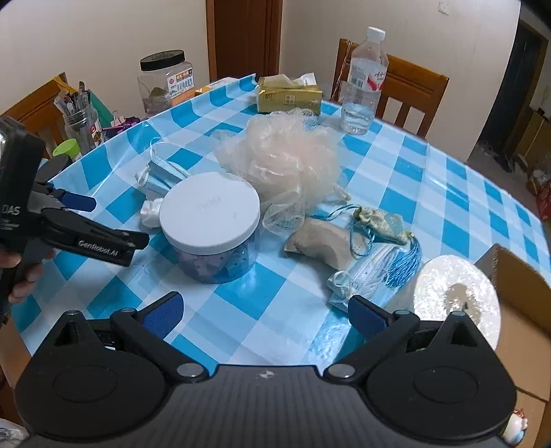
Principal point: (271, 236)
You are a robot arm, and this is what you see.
Q1. Locate the white-lidded jar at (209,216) in 3D relative to the camera. Output x, y, z in millimeters, where the axes are x right, y down, z forward.
A1. (-52, -18, 231)

